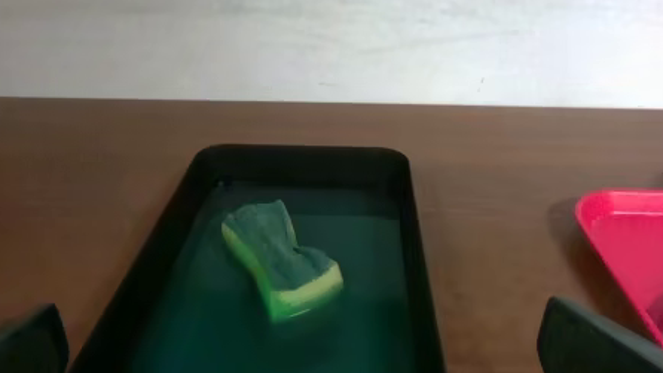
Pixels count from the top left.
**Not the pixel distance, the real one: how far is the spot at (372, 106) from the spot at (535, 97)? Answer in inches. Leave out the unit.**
7.7

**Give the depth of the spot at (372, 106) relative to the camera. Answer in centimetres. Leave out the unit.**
59.8

